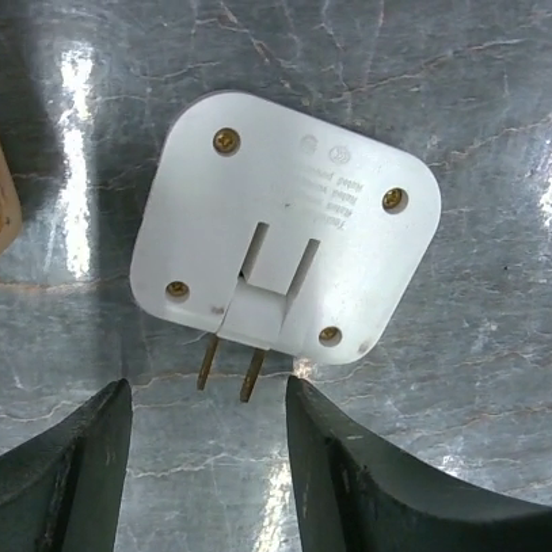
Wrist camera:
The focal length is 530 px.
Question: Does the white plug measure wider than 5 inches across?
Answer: Nope

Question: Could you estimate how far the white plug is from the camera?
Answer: 5.1 inches

